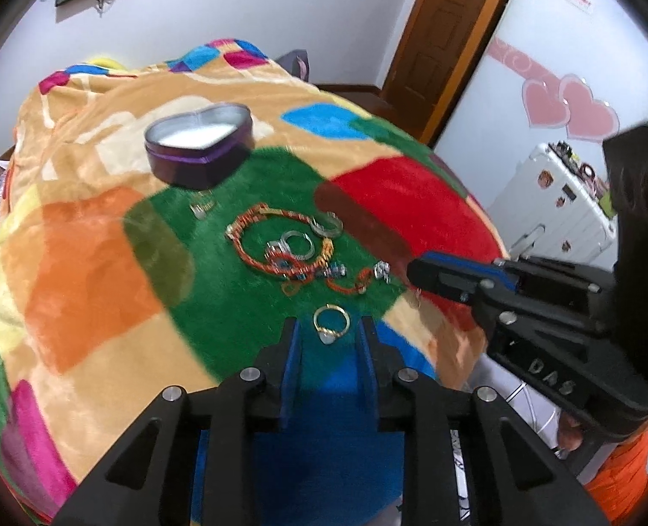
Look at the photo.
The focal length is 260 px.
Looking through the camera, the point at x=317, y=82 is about 1593 millimetres away.
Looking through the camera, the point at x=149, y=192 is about 171 millimetres away.
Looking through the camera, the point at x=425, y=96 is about 1523 millimetres away.
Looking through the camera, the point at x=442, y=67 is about 1290 millimetres away.
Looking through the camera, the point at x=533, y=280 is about 110 millimetres away.
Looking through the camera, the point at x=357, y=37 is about 1351 millimetres away.
